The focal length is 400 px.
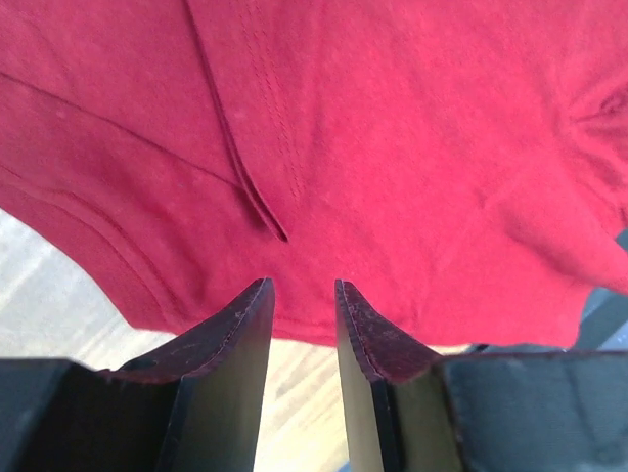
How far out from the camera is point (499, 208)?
247 mm

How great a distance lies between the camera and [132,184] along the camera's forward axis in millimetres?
164

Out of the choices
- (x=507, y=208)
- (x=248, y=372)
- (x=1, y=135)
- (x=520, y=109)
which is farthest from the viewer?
(x=507, y=208)

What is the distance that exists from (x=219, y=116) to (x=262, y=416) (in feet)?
0.601

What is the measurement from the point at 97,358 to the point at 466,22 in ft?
0.790

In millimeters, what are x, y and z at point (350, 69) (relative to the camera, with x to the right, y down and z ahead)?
(16, -74, 179)

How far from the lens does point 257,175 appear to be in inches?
6.95

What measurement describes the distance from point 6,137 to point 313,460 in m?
0.269

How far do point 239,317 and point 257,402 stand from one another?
29 millimetres

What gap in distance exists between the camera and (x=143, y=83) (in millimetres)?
151

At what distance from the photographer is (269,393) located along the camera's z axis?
0.800 feet

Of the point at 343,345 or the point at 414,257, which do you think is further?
the point at 414,257

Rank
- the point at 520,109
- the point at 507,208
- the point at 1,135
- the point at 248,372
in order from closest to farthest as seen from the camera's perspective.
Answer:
1. the point at 248,372
2. the point at 1,135
3. the point at 520,109
4. the point at 507,208

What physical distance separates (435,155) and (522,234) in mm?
98

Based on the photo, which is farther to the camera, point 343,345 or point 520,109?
point 520,109

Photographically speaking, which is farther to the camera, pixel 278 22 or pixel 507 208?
pixel 507 208

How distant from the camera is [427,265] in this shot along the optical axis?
245 millimetres

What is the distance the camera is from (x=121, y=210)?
0.543 ft

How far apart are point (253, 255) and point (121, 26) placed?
4.24 inches

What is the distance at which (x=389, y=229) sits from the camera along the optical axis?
0.732 feet

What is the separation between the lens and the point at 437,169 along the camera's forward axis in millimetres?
219

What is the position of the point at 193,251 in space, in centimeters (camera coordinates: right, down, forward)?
(-5.5, 0.7, 18.5)

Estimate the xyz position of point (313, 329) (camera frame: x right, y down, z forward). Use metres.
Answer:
(0.000, 0.053, 0.229)
